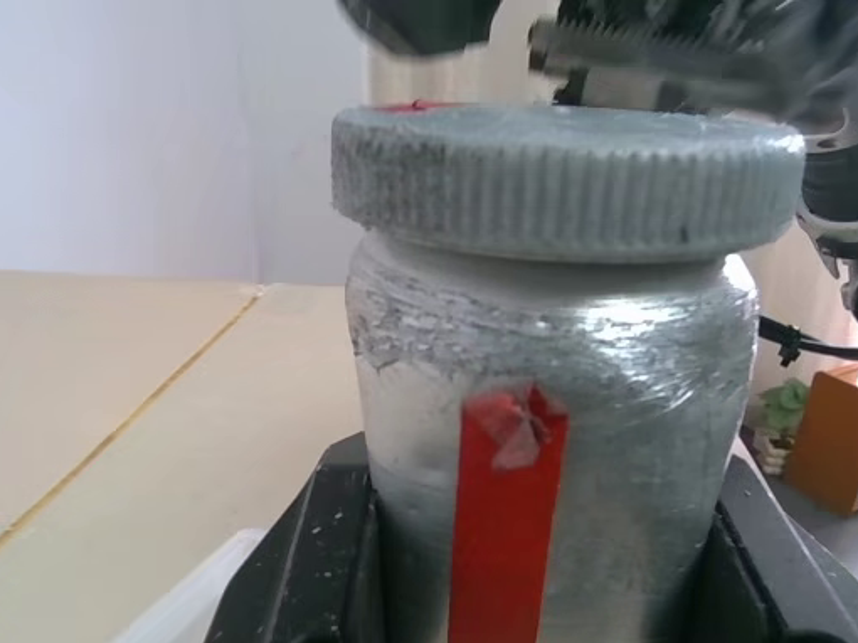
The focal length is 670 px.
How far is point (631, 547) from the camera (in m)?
0.07
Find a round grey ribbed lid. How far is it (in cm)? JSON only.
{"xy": [406, 180], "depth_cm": 5.8}
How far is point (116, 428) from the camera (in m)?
0.42
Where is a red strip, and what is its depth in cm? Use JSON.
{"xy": [513, 433], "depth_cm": 5.9}
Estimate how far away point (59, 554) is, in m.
0.31
